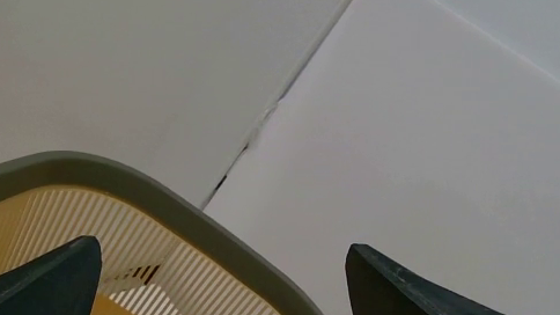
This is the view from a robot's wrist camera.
1. Where in the image do you see the bin, and how far from the camera (in millimetres)?
(89, 166), 298 mm
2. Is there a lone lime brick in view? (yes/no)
no
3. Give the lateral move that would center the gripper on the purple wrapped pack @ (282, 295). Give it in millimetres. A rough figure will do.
no purple wrapped pack in this image
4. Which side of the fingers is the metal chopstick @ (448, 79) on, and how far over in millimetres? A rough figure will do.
no metal chopstick visible
